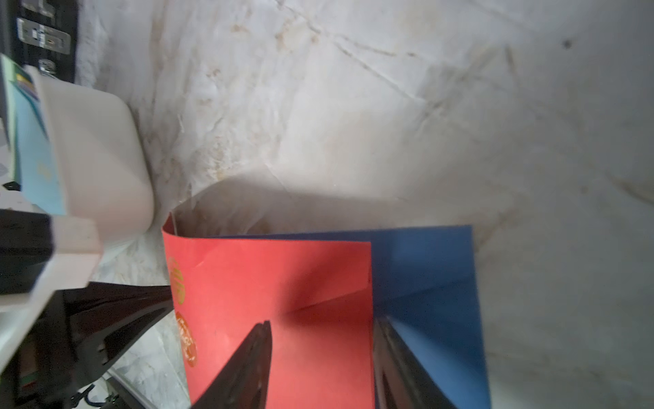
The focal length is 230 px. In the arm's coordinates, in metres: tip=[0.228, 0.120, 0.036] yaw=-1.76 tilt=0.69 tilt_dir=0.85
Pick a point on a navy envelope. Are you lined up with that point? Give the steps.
Navy envelope: at (423, 263)
Where the gripper would land, going straight down: (337, 320)
Error right in the image ≈ 0.032 m
Error up in the image ≈ 0.029 m
Image right, in the arm's axes = (cos(yaw), sin(yaw)) = (cos(-1.76), sin(-1.76)) = (-0.188, -0.982)
Image up, in the arm's axes = (-sin(yaw), cos(yaw)) = (0.982, -0.188)
Move = error right × image right + error up × image up = 0.032 × (-0.188, -0.982) + 0.029 × (0.982, -0.188) = (0.022, -0.037) m
New position = tip + move = (0.228, 0.120) + (0.022, -0.037) = (0.250, 0.083) m
Length of the move = √(0.022² + (-0.037)²) = 0.043 m
Lined up (within 0.02 m)? 0.043 ≥ 0.02, so no
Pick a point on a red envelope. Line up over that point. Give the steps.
Red envelope: at (223, 293)
Where the gripper would land, going straight down: (337, 320)
Error right in the image ≈ -0.075 m
Error up in the image ≈ -0.007 m (measured in the arm's xy plane; from this camera angle, the point appears above the landing spot)
Image right, in the arm's axes = (cos(yaw), sin(yaw)) = (cos(-1.76), sin(-1.76)) = (-0.188, -0.982)
Image up, in the arm's axes = (-sin(yaw), cos(yaw)) = (0.982, -0.188)
Move = error right × image right + error up × image up = -0.075 × (-0.188, -0.982) + (-0.007) × (0.982, -0.188) = (0.007, 0.075) m
New position = tip + move = (0.228, 0.120) + (0.007, 0.075) = (0.235, 0.195) m
Length of the move = √(0.007² + 0.075²) = 0.075 m
Lined up to begin with (within 0.02 m)? 0.075 ≥ 0.02, so no
